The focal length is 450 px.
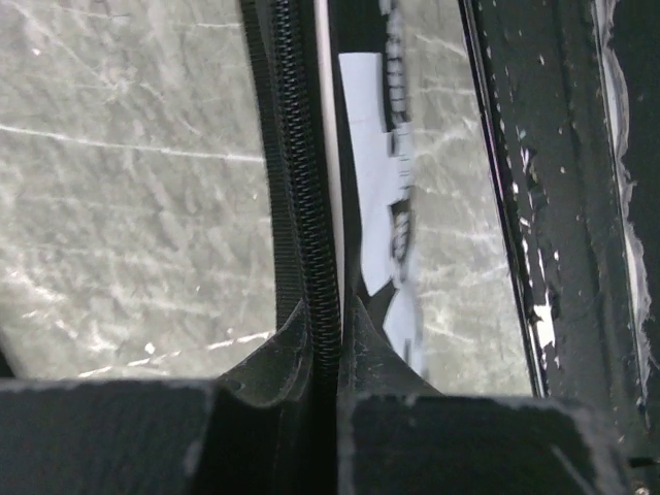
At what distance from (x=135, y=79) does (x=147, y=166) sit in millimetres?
52

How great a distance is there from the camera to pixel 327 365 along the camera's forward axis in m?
0.087

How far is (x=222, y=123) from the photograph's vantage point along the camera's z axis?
0.278 metres

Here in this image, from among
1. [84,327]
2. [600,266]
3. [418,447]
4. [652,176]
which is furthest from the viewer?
[84,327]

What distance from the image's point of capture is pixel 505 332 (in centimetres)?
29.3

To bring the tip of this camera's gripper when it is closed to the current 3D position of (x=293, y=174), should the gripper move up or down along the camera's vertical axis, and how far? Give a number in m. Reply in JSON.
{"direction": "up", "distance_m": 0.034}

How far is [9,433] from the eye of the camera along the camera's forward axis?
3.3 cm

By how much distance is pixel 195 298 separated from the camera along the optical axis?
1.016ft

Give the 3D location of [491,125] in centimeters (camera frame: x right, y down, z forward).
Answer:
(9.7, -7.3, 26.1)

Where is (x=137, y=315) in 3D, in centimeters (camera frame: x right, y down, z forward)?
(-13.4, 4.7, 31.7)

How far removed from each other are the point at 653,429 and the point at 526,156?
8.37 inches

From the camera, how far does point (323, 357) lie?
0.091m

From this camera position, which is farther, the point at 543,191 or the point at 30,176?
the point at 30,176

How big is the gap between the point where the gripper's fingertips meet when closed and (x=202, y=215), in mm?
172

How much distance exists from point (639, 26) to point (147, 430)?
30.5cm

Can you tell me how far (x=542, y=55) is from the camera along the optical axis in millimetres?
247

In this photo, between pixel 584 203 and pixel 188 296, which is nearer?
pixel 584 203

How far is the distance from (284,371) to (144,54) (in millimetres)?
256

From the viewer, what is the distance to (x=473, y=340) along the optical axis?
0.297 metres

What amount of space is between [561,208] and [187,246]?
0.791 ft

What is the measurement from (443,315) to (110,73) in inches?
10.20

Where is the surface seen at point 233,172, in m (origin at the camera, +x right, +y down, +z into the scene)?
(-0.060, -0.047, 0.285)

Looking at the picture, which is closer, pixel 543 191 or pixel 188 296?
pixel 543 191

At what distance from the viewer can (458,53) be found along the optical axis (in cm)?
25.4

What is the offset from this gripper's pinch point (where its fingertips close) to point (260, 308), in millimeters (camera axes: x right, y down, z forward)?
(-50, 23, 157)

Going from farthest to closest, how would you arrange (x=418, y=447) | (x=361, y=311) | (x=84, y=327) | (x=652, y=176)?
(x=84, y=327)
(x=652, y=176)
(x=361, y=311)
(x=418, y=447)

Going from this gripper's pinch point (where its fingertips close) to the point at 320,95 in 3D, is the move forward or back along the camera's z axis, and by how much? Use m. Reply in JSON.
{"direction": "back", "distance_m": 0.053}
